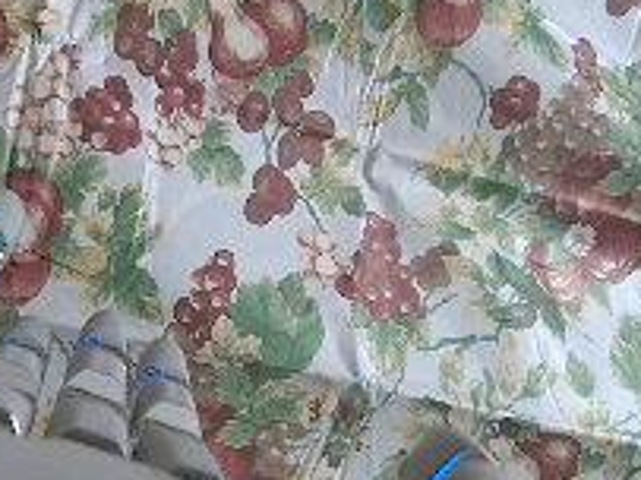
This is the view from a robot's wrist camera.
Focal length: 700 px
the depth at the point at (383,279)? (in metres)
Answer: 0.610 metres.
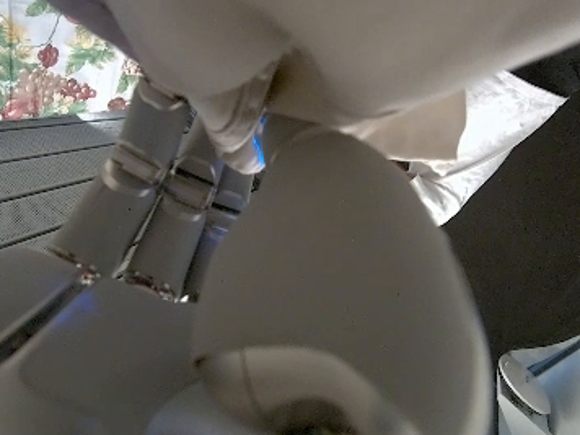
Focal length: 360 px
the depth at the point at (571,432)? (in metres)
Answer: 1.562 metres.
